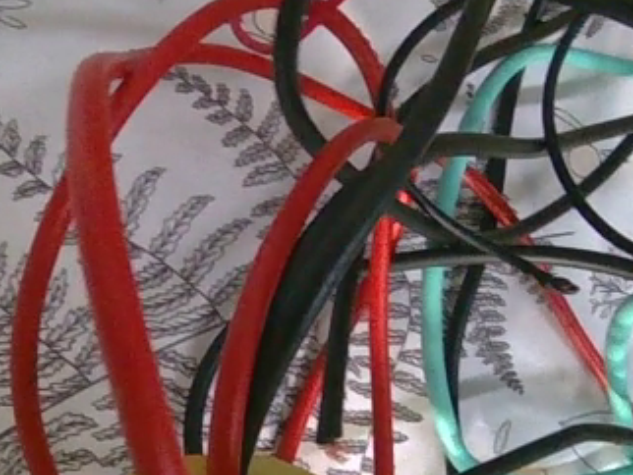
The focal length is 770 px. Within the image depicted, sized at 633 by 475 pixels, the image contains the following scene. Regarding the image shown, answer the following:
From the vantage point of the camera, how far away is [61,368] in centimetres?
12.0

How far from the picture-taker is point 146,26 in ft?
0.433

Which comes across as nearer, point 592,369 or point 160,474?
point 160,474

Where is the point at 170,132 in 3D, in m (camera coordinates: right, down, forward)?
(-0.026, -0.018, 0.132)

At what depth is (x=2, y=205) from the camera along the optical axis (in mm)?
118

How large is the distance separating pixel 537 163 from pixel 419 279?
0.122 feet

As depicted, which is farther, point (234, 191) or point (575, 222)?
point (575, 222)

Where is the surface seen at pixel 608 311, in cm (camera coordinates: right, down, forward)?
(5.9, 1.5, 16.6)

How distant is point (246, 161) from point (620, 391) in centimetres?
8.8

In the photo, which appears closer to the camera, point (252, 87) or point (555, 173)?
point (252, 87)

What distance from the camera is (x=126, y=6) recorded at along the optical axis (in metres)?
0.131

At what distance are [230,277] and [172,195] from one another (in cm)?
1.8

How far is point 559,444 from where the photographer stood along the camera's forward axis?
14.6cm

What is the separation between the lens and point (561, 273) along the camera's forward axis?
6.39 inches

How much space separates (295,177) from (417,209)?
2.2 centimetres

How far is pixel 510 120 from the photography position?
0.522 feet

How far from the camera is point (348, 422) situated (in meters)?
0.139

